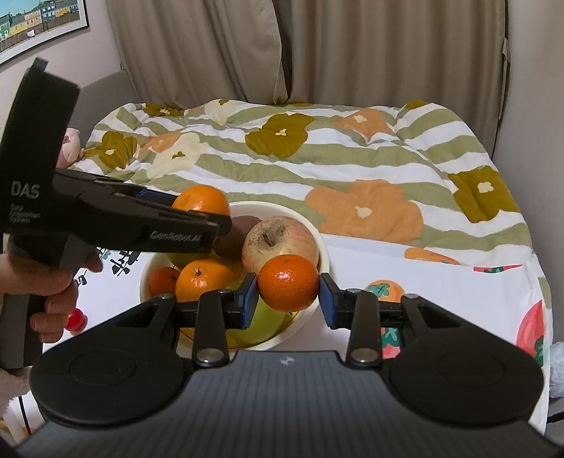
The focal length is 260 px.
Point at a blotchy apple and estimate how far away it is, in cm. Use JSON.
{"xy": [280, 240], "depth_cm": 22.8}
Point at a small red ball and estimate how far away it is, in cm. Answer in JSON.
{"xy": [76, 319], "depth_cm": 22.8}
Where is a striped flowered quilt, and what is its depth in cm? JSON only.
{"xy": [317, 155], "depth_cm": 75.4}
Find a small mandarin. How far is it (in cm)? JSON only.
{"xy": [287, 282], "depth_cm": 12.7}
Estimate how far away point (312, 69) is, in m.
1.078
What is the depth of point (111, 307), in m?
0.260
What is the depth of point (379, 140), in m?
0.817
